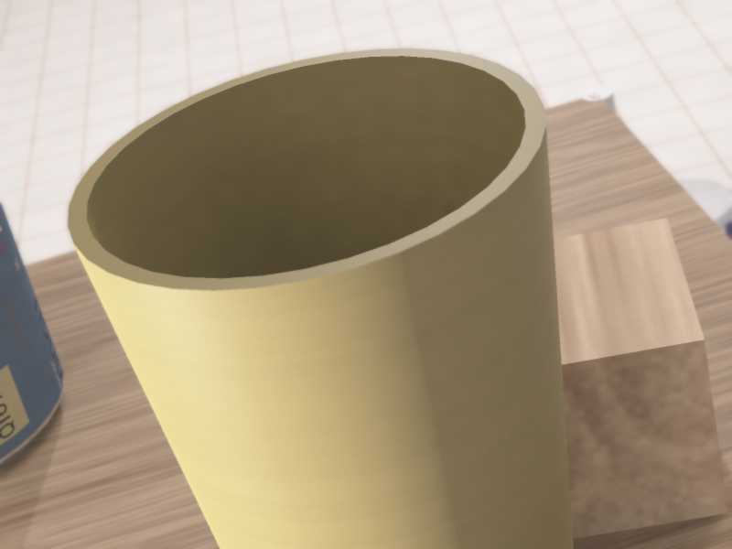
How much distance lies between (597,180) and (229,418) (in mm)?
229

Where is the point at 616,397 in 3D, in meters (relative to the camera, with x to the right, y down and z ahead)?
(0.046, 0.023, 0.319)

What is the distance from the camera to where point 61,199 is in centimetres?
158.9

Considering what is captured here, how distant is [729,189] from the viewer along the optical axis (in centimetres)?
112.9

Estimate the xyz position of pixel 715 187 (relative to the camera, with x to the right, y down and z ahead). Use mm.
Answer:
(230, -57, 1136)

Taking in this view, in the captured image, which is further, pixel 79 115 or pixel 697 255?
pixel 79 115

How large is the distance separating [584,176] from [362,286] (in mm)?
239

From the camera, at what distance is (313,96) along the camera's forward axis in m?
0.289

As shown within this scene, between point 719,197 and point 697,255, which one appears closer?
point 697,255

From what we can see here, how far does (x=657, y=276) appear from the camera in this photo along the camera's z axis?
0.333 metres

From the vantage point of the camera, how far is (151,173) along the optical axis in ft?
0.916

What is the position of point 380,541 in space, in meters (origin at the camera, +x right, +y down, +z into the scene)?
(0.002, 0.039, 0.255)

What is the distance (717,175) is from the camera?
1.371m

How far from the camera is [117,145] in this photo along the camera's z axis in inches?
10.85

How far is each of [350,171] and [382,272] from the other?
6.8 centimetres

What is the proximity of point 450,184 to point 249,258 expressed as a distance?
37 mm

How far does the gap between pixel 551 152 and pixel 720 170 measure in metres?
0.932

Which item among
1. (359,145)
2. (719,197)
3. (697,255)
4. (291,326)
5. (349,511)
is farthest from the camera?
(719,197)

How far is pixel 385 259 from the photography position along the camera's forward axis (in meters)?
0.227

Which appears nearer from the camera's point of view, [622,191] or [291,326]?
[291,326]

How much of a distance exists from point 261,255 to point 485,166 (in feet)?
0.143

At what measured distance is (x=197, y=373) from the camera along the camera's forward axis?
0.794 feet

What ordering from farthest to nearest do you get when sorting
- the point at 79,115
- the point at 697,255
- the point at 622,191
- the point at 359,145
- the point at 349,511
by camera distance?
the point at 79,115 → the point at 622,191 → the point at 697,255 → the point at 359,145 → the point at 349,511
